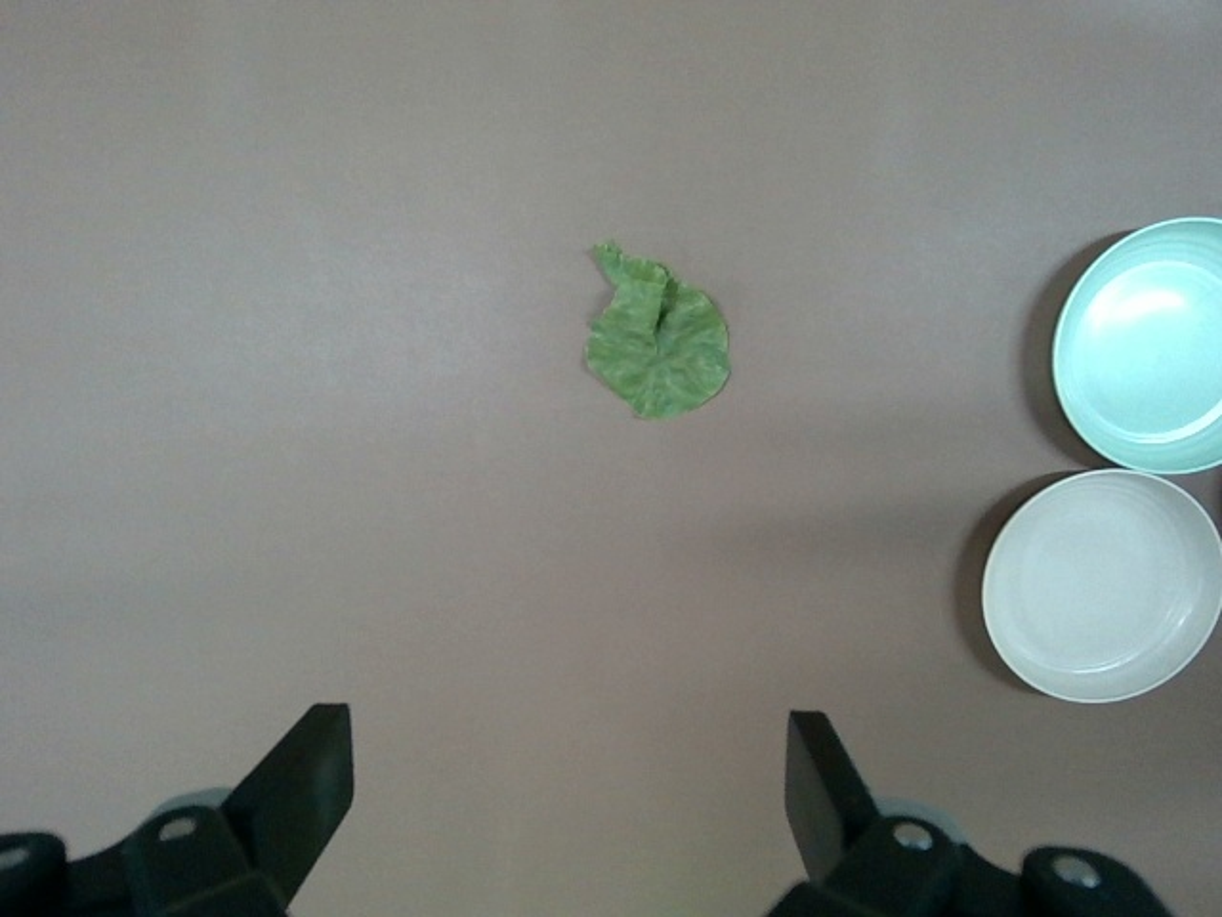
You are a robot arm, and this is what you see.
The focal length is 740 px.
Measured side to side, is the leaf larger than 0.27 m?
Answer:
no
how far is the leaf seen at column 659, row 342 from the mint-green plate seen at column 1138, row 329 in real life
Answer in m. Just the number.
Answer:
0.383
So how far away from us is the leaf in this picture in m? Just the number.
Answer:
0.591
